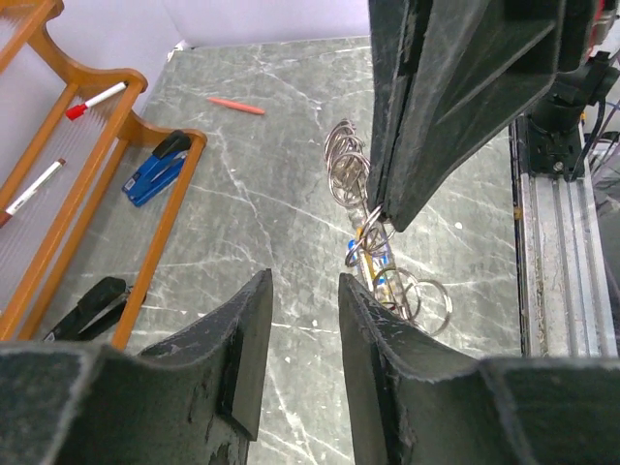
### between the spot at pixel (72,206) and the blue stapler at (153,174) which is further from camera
The blue stapler at (153,174)

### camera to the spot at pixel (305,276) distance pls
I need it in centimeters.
About 55.0 centimeters

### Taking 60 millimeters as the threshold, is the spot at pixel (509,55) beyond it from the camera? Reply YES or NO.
YES

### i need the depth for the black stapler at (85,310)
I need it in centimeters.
About 53.6 centimeters

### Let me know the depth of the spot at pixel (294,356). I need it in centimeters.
About 50.0 centimeters

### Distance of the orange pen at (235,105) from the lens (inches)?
About 29.3 inches

